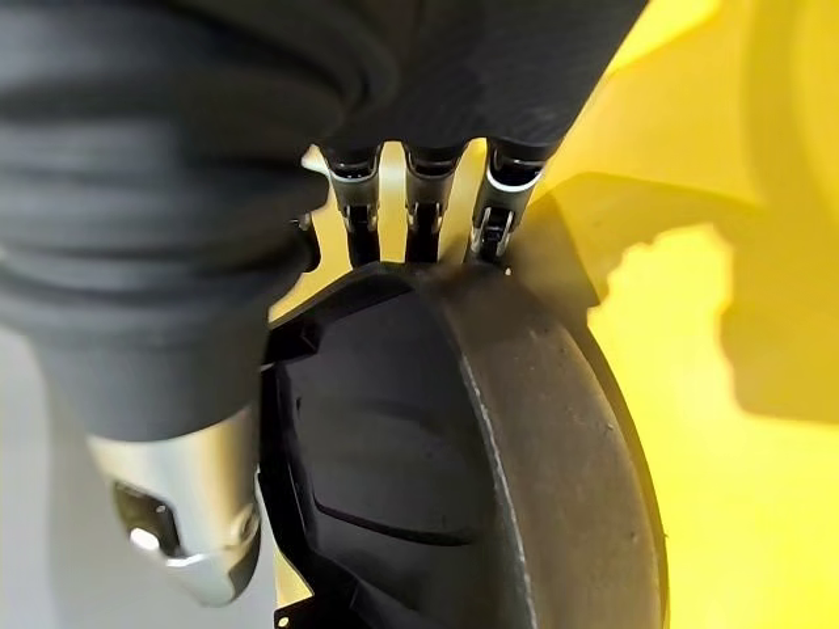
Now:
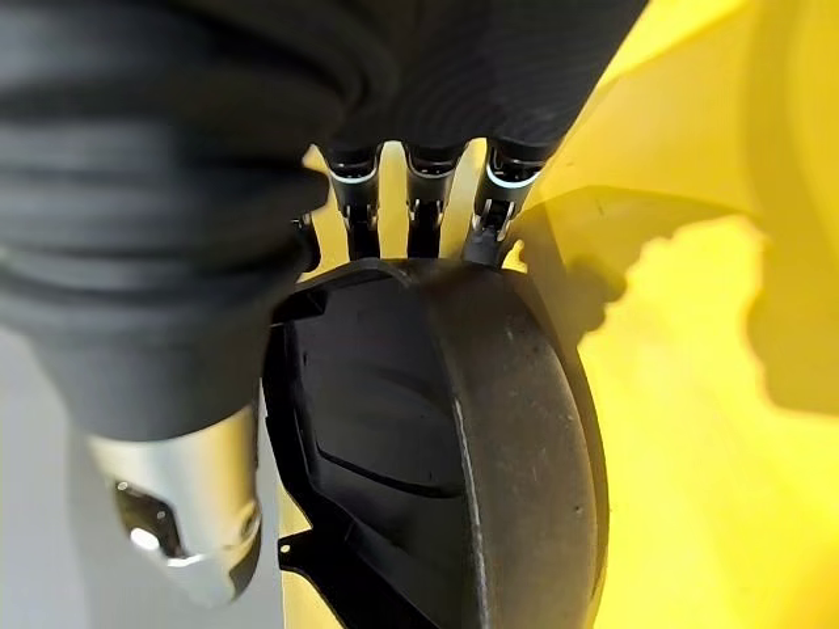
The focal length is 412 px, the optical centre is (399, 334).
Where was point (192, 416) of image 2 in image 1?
on the gripper
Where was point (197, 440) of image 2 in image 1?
on the gripper
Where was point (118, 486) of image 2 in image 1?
on the gripper
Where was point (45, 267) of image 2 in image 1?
on the gripper
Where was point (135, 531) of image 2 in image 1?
on the gripper
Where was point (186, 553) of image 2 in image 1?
on the gripper
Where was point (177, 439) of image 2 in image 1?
on the gripper
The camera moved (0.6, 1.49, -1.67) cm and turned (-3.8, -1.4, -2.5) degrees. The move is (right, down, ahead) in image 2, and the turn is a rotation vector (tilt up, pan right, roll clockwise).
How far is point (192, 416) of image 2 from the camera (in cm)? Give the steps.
Same point in image 1: it moves with the camera, so can't triangulate
Depth by eye ≈ 6.3 cm
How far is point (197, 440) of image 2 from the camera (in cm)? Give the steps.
Same point in image 1: it moves with the camera, so can't triangulate
Depth by eye ≈ 6.5 cm
